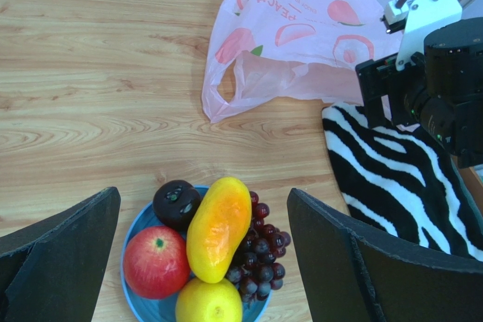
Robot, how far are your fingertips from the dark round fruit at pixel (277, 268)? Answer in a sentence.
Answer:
The gap is 10.1 inches.
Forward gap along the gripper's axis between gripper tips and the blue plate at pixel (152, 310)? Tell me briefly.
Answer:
0.4 inches from the fingertips.
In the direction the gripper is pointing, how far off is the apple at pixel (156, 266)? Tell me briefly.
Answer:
Roughly 1.4 inches ahead of the tips.
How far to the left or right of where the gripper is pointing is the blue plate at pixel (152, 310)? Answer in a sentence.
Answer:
I'd say 2.5 inches to the left.
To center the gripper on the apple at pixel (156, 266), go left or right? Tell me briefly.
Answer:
Looks like left.
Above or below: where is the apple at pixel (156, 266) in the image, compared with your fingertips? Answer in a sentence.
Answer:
In the image, the apple at pixel (156, 266) is below the fingertips.
